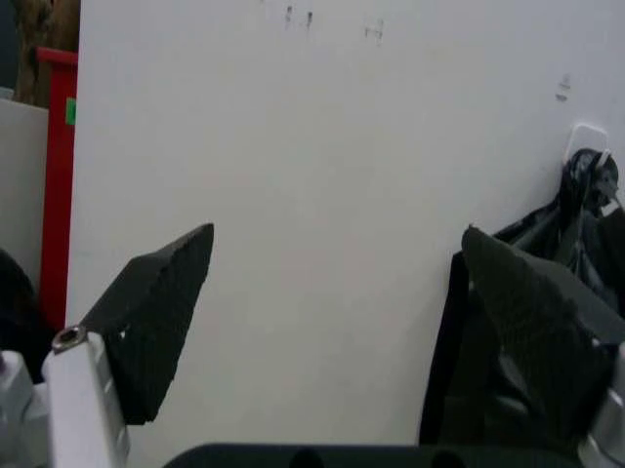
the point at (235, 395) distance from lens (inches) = 21.0
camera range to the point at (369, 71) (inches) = 18.2
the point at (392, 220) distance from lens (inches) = 19.2
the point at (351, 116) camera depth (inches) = 18.6
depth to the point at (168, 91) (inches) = 18.6
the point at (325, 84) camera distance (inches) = 18.4
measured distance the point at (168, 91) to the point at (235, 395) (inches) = 15.0
